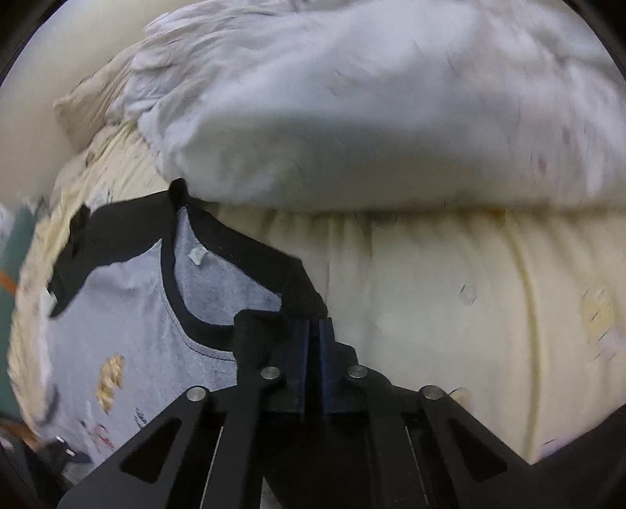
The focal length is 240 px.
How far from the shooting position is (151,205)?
0.232 m

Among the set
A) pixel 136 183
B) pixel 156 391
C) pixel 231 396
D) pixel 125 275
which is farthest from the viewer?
pixel 136 183

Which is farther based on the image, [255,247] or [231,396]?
[255,247]

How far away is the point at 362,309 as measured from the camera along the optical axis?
0.125 metres

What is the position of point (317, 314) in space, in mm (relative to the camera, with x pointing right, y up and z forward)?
(2, -29, 126)

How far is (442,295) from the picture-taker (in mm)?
112

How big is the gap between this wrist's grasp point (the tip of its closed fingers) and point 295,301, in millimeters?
18

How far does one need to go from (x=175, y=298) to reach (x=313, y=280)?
0.111 meters

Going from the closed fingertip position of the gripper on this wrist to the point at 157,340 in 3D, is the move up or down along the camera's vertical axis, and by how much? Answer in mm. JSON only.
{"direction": "down", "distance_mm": 25}

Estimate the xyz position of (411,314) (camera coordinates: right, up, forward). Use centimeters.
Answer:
(4.9, -2.7, 11.3)

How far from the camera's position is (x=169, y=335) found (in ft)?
0.495

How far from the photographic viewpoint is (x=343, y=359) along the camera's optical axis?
0.083 metres

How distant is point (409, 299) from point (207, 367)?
12.7 cm

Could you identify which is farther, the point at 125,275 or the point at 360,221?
the point at 125,275

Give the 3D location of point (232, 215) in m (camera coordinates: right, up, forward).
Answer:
(-0.068, 0.038, 0.192)

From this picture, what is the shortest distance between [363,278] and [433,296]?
0.040 meters

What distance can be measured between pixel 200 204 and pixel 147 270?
0.083 meters

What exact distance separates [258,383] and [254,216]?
0.461 ft

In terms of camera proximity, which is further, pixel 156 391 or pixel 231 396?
pixel 156 391

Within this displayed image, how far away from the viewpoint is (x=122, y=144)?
1.598 feet

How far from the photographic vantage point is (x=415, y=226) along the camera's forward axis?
0.458 feet

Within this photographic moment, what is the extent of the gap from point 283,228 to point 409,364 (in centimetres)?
12.0

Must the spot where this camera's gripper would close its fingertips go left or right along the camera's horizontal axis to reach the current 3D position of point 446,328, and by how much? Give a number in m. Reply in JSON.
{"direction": "right", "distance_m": 0.065}

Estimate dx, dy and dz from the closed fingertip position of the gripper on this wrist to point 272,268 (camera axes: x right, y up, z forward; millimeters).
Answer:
(-28, 32, 25)

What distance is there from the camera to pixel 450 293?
0.363 ft

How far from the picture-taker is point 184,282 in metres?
0.171

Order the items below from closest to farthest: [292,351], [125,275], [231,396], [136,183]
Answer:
[231,396], [292,351], [125,275], [136,183]
